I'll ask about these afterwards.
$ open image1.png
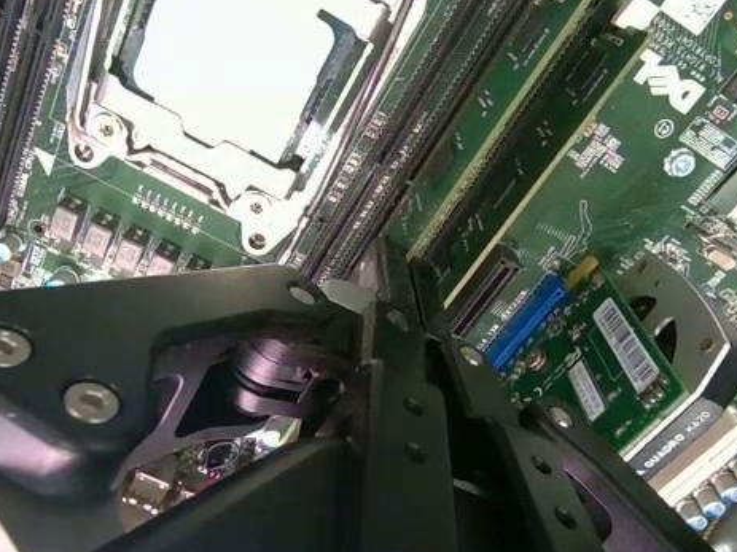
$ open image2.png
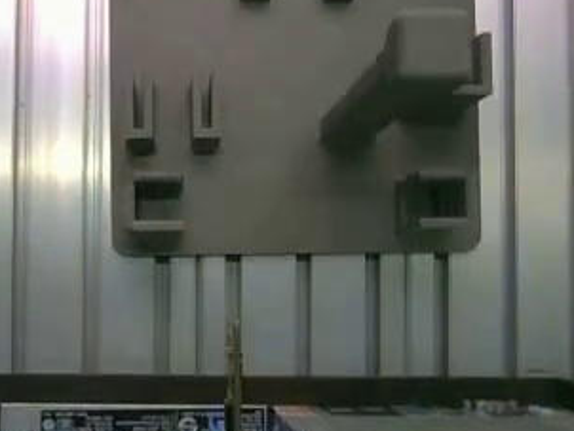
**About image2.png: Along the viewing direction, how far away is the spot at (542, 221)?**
17.9 inches, roughly.

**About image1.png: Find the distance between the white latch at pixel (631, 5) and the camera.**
I'd estimate 5.7 inches.

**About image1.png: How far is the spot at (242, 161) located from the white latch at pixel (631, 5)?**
Roughly 4.1 inches.

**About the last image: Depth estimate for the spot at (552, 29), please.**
Somewhere near 18.6 inches.

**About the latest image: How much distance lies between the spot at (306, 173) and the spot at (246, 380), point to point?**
4.7 inches or so.

